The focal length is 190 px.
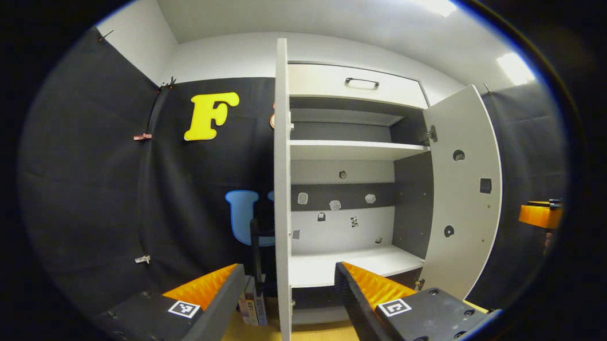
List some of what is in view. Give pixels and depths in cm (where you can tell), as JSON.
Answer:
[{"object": "dark handle", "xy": [362, 82], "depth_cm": 51.4}, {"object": "white shoe cabinet", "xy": [358, 150]}]

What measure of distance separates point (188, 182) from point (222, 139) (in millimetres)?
292

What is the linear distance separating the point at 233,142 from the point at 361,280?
0.868 metres

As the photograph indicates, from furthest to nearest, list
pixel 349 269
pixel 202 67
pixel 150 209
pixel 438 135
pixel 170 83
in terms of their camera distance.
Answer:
pixel 202 67 > pixel 170 83 > pixel 150 209 > pixel 438 135 > pixel 349 269

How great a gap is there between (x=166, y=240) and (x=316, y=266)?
73.1cm

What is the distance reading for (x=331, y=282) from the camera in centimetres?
45.2

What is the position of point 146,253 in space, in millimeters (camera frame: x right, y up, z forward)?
(-754, -445, 560)

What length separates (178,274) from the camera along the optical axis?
0.661 metres

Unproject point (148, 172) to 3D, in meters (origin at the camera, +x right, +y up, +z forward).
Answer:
(-0.729, 0.004, 0.652)

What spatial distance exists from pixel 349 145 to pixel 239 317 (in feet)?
3.115

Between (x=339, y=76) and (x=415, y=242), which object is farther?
(x=415, y=242)

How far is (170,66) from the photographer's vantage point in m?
0.842

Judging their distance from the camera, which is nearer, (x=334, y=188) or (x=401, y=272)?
(x=401, y=272)

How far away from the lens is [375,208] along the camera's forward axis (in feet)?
2.575

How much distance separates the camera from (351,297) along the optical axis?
85 millimetres

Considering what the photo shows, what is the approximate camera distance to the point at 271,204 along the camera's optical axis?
0.859 meters

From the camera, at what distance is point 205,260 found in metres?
0.742

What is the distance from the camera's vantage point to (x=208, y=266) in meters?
0.742
